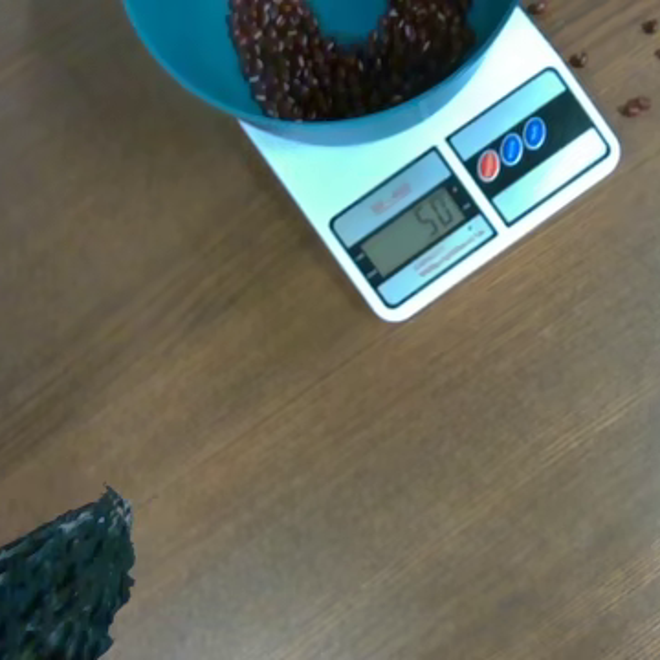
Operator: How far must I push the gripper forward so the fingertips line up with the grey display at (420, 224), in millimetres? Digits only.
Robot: 226
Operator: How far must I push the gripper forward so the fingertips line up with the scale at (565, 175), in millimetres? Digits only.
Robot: 239
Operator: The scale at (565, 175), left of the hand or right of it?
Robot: right
